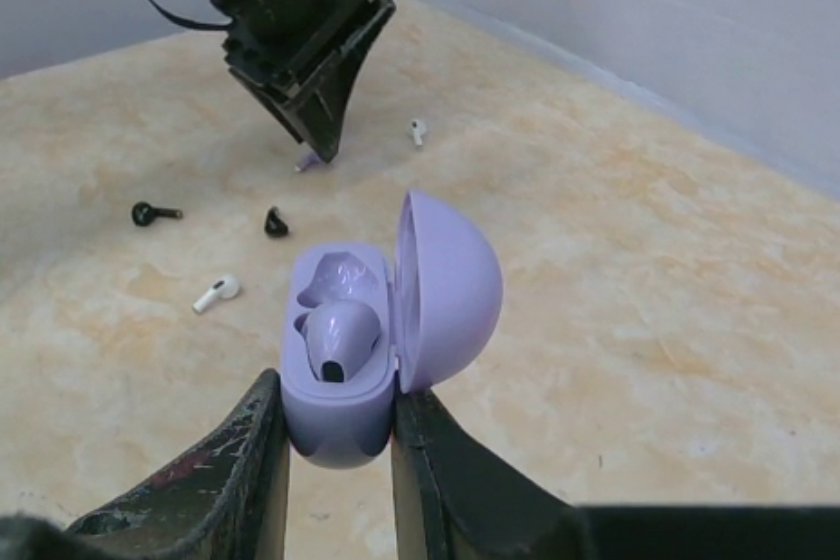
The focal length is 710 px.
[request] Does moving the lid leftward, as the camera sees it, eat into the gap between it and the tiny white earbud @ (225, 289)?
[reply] yes
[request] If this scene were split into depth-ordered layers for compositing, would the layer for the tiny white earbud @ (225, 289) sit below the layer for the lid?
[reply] yes
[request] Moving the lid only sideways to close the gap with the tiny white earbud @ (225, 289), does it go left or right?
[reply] left
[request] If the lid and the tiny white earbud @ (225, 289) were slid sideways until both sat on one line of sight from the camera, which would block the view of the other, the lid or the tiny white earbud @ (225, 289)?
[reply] the lid
